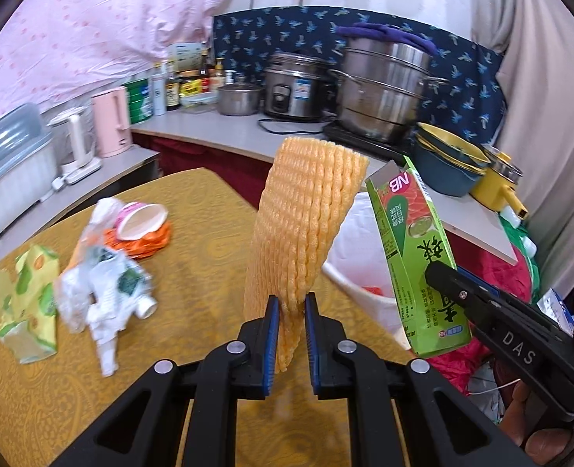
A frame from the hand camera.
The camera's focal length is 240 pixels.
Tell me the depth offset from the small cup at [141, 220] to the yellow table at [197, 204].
About 0.111 metres.
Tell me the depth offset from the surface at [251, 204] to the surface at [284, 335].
About -0.675 metres.
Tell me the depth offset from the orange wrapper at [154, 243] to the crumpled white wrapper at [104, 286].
About -0.107 metres.
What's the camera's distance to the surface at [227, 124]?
About 0.735 metres.
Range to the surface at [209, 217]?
About 0.410 metres.
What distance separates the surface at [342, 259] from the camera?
About 0.551 metres.
